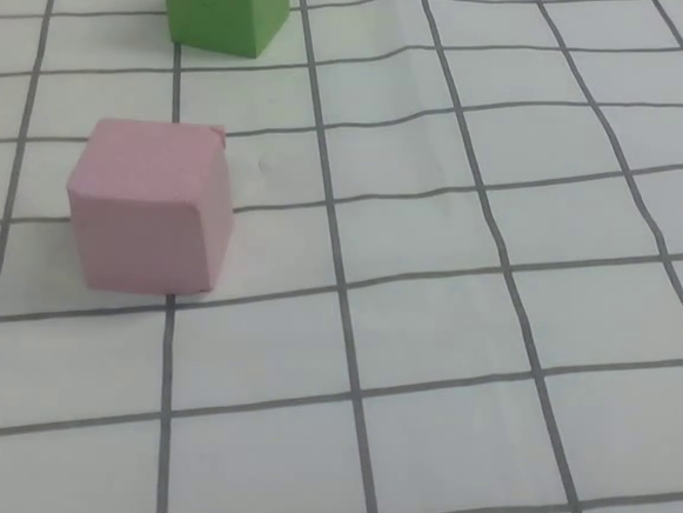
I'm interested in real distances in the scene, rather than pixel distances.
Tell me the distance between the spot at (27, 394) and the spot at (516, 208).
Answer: I'd say 0.149m.
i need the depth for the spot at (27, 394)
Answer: 0.276m, roughly.
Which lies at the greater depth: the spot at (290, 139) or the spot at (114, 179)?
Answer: My answer is the spot at (290, 139).
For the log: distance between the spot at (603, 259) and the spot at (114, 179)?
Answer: Straight line: 0.139m.
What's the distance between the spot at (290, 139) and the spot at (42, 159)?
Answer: Best guess: 0.078m.
